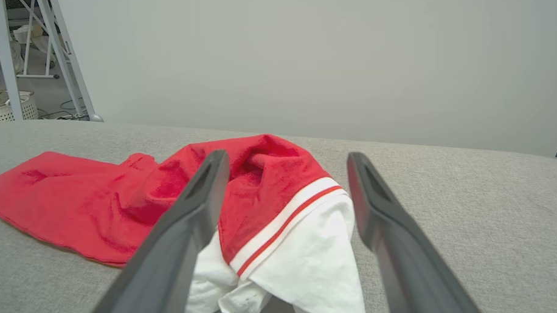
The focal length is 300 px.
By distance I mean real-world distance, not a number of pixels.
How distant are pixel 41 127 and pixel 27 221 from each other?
0.32 m

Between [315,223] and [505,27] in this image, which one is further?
[505,27]

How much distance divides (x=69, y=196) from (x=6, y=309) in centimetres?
10.9

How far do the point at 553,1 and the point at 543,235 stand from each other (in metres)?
0.40

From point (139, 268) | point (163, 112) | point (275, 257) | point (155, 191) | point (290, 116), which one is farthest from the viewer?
point (163, 112)

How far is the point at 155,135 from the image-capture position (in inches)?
18.70

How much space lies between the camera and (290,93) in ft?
2.13

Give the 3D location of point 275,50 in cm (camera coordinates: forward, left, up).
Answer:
(60.9, 0.6, 22.3)

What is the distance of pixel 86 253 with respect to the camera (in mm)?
262

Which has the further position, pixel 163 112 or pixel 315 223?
pixel 163 112

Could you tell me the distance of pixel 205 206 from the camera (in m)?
0.08

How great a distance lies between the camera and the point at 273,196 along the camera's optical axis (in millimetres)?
220

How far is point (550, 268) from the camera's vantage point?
0.826ft

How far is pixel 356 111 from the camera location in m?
0.63

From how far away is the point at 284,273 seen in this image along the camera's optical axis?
0.664 feet

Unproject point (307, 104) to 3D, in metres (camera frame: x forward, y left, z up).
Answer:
(0.654, -0.064, 0.115)

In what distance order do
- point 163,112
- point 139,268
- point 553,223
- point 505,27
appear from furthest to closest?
point 163,112 > point 505,27 > point 553,223 > point 139,268

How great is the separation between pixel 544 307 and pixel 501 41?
449mm

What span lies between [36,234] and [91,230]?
0.05 metres

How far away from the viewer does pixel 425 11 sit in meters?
0.50

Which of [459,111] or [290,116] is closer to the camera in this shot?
[459,111]

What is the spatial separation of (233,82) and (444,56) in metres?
0.43

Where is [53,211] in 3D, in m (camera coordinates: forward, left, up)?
(0.292, 0.221, -0.055)
